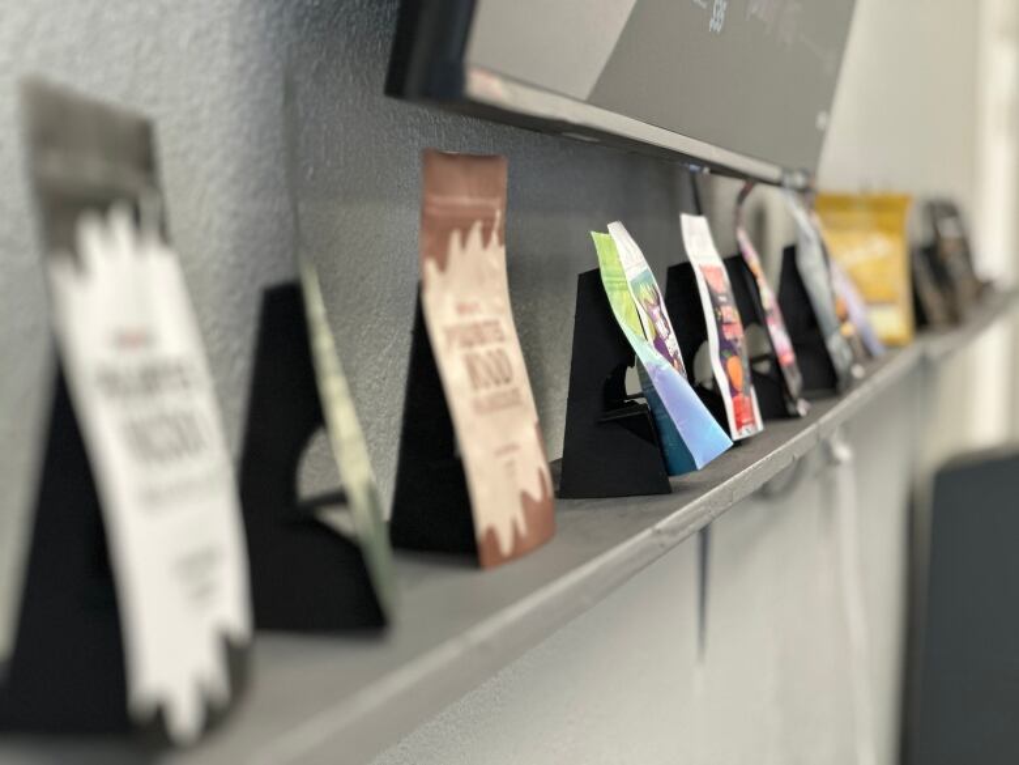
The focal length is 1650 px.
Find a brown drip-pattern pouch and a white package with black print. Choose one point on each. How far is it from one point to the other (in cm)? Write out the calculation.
Brown drip-pattern pouch: pixel (484, 355), depth ≈ 74.0 cm
White package with black print: pixel (153, 462), depth ≈ 54.3 cm
Difference across the image ≈ 11.3 cm
Depth difference = 74.0 − 54.3 = 19.7 cm
Distance = √(difference across the image² + depth difference²) = √(11.3² + 19.7²) = 22.7 cm
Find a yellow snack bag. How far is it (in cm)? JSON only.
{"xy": [873, 255], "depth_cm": 180.9}
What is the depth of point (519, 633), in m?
0.662
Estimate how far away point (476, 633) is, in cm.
63.5
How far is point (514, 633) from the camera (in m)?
0.658
